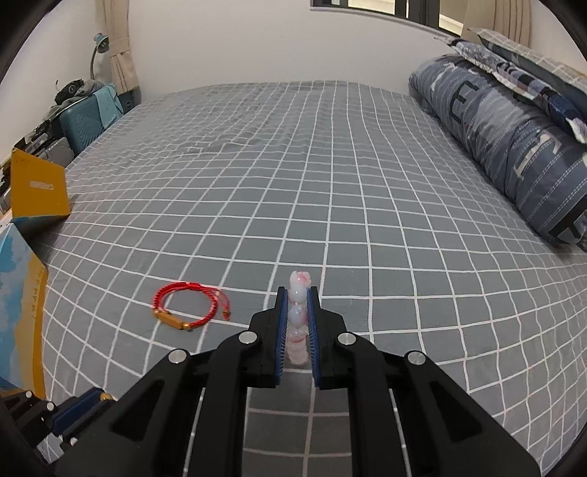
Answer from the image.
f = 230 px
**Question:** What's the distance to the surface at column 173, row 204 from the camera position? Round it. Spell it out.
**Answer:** thirty-one centimetres

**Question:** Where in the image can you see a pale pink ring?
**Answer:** not in frame

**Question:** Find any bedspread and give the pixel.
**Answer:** column 330, row 165

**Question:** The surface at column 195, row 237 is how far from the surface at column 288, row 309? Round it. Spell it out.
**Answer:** nineteen centimetres

